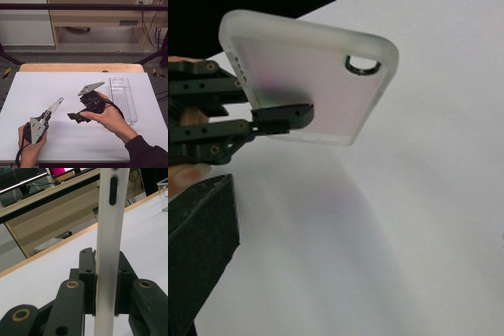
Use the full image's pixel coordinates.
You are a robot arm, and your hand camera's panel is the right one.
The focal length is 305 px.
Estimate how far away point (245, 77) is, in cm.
16.2
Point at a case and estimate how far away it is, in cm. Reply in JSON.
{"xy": [310, 84], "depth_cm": 16.6}
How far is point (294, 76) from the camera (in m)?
0.156
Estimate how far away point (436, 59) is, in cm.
36.5
